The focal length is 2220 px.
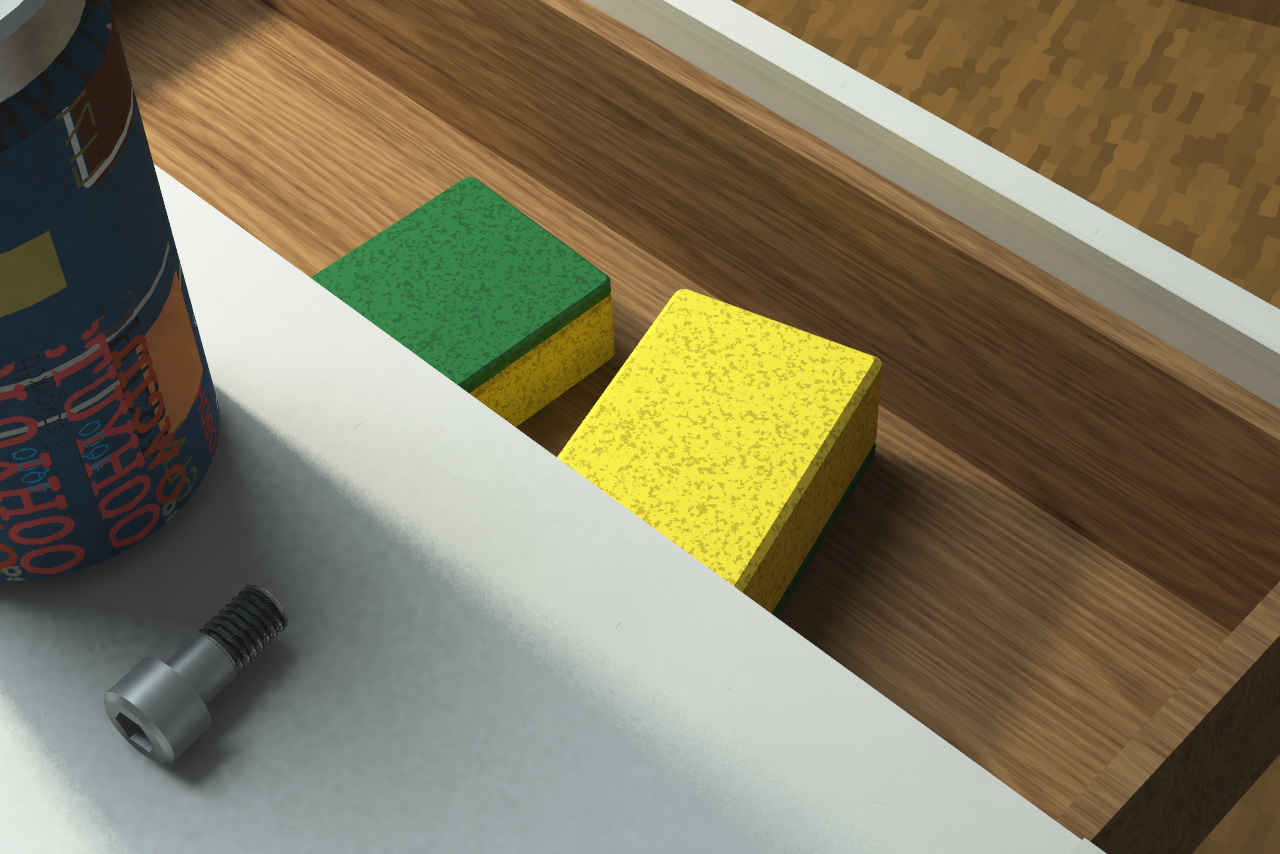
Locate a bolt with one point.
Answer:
[192, 677]

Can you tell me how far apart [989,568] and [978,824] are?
17.2 cm

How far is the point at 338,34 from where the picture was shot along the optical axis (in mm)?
725

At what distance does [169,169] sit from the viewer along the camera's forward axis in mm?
698

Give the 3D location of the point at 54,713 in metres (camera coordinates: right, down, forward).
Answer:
(-0.117, 0.057, 0.443)

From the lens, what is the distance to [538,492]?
18.75 inches

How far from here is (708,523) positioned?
0.548 m

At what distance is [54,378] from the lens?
0.419 meters

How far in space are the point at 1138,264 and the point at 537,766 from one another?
0.198 m

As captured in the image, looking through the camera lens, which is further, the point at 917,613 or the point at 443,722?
the point at 917,613

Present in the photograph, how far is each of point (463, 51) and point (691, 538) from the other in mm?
203

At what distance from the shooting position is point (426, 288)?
2.016 ft

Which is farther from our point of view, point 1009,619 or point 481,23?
point 481,23

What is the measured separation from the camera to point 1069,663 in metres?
0.565

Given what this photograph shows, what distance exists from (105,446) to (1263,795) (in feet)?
2.397

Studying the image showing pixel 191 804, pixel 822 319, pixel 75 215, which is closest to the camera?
pixel 75 215

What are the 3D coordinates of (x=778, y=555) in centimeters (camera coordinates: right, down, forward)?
(3.5, 3.2, 55.5)

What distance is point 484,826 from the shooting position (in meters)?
0.423
